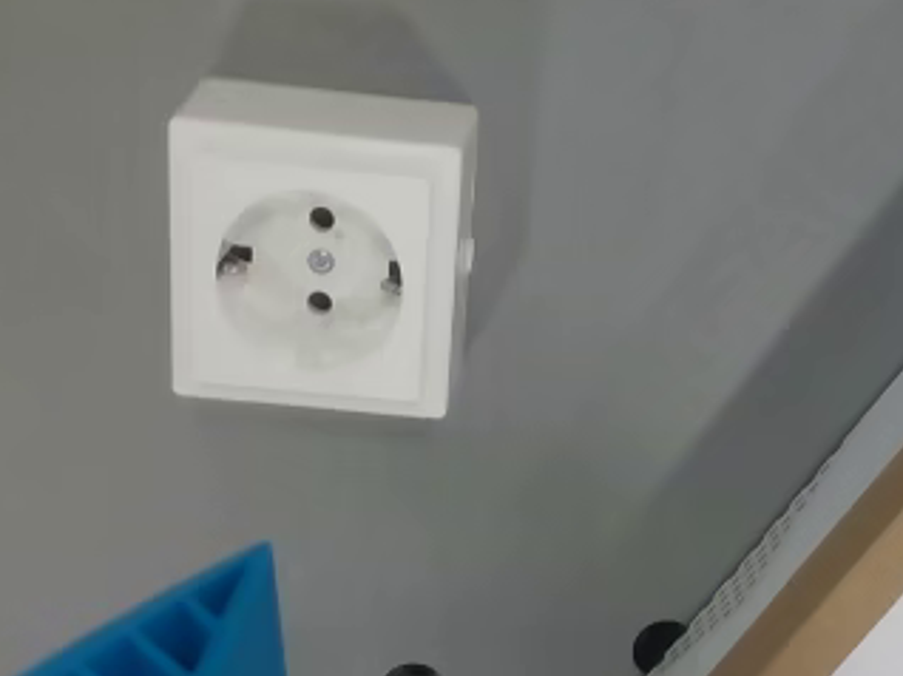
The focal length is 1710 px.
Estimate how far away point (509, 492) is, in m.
0.45
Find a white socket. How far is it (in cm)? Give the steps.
Location: (319, 203)
Edge pixels: (302, 403), (329, 92)
Size in pixels = √((329 − 302)² + (403 − 92)²) = 312 px
Actual size ≈ 7.1 cm
Depth = focal length × actual size / size in pixels = 1710 × 7.1 / 312 = 38.9 cm
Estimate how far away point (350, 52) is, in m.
0.40
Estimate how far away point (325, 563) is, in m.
0.45
